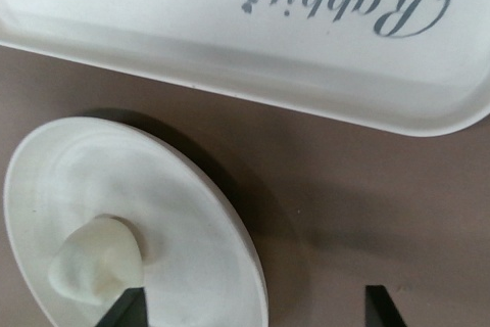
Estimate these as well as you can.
Question: In which direction and by how much should the end effector translate sideways to align with the tray at <387, 17>?
A: 2.1 inches left
B: 2.1 inches right
Answer: B

Question: How far into the scene is the tray at <387, 17>, counting from the camera?
A: 6.3 inches
B: 11.5 inches
Answer: A

Question: Wrist camera view: which way, up or down, to aim the gripper at the tray at <387, 17>?
A: up
B: down
Answer: A

